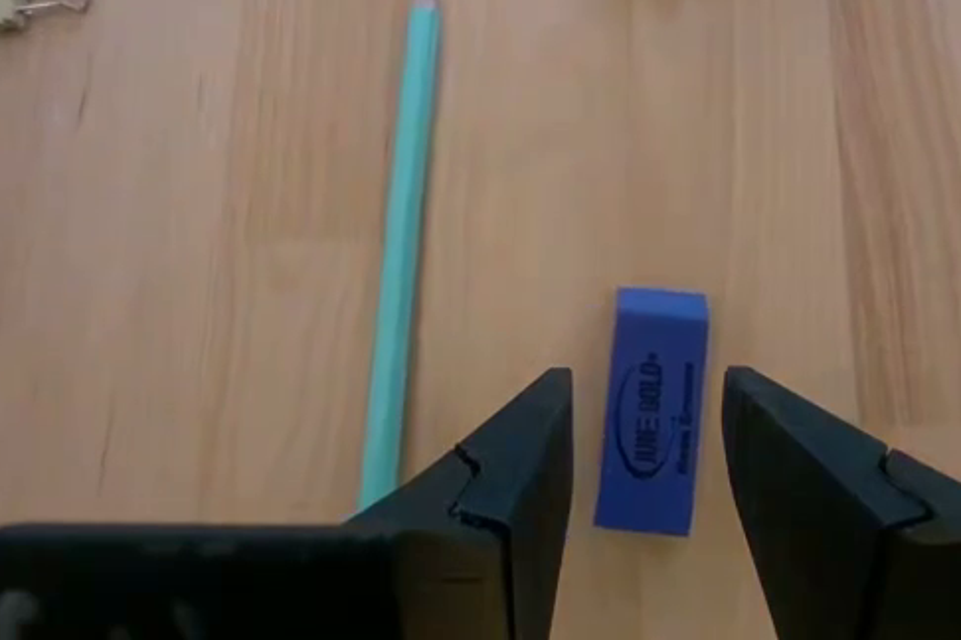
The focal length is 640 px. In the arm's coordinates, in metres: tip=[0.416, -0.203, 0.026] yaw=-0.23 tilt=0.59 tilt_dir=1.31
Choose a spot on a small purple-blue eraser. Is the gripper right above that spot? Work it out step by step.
Small purple-blue eraser: at (653, 409)
Going straight down, the gripper lands at: (620, 411)
Error right in the image ≈ 0.007 m
Error up in the image ≈ 0.001 m
Image right, in the arm's axes = (cos(yaw), sin(yaw)) = (cos(-0.23), sin(-0.23)) = (0.974, -0.228)
Image up, in the arm's axes = (-sin(yaw), cos(yaw)) = (0.228, 0.974)
Move = error right · image right + error up · image up = 0.007 · (0.974, -0.228) + 0.001 · (0.228, 0.974) = (0.007, -0.001) m
Goal = tip + move = (0.416, -0.203) + (0.007, -0.001) = (0.423, -0.204) m
Distance to move = √(0.007² + (-0.001)²) = 0.007 m
Lined up (within 0.02 m)? 0.007 < 0.02, so yes
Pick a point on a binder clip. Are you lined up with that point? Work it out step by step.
Binder clip: at (8, 0)
Going straight down, the gripper lands at: (620, 411)
Error right in the image ≈ -0.149 m
Error up in the image ≈ 0.100 m
Image right, in the arm's axes = (cos(yaw), sin(yaw)) = (cos(-0.23), sin(-0.23)) = (0.974, -0.228)
Image up, in the arm's axes = (-sin(yaw), cos(yaw)) = (0.228, 0.974)
Move = error right · image right + error up · image up = -0.149 · (0.974, -0.228) + 0.100 · (0.228, 0.974) = (-0.122, 0.131) m
Goal = tip + move = (0.416, -0.203) + (-0.122, 0.131) = (0.294, -0.072) m
Distance to move = √((-0.122)² + 0.131²) = 0.179 m
Lined up (within 0.02 m)? 0.179 ≥ 0.02, so no
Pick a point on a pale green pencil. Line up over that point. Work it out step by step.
Pale green pencil: at (402, 226)
Going straight down, the gripper lands at: (620, 411)
Error right in the image ≈ -0.049 m
Error up in the image ≈ 0.043 m
Image right, in the arm's axes = (cos(yaw), sin(yaw)) = (cos(-0.23), sin(-0.23)) = (0.974, -0.228)
Image up, in the arm's axes = (-sin(yaw), cos(yaw)) = (0.228, 0.974)
Move = error right · image right + error up · image up = -0.049 · (0.974, -0.228) + 0.043 · (0.228, 0.974) = (-0.038, 0.053) m
Goal = tip + move = (0.416, -0.203) + (-0.038, 0.053) = (0.378, -0.150) m
Distance to move = √((-0.038)² + 0.053²) = 0.065 m
Lined up to begin with (within 0.02 m)? 0.065 ≥ 0.02, so no
